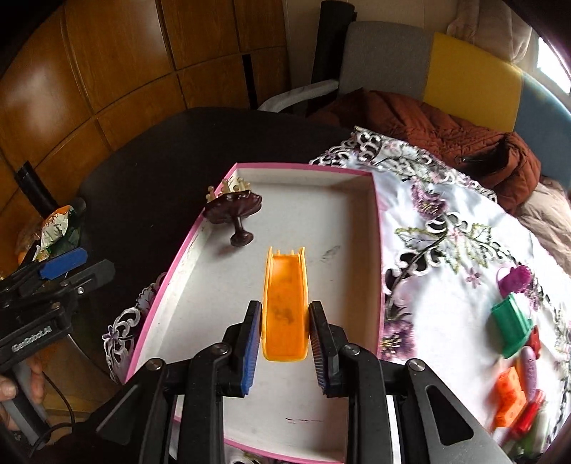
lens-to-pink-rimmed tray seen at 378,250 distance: 185 mm
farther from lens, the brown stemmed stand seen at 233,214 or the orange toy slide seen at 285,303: the brown stemmed stand
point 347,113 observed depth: 613 mm
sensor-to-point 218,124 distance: 473 mm
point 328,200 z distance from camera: 264 mm
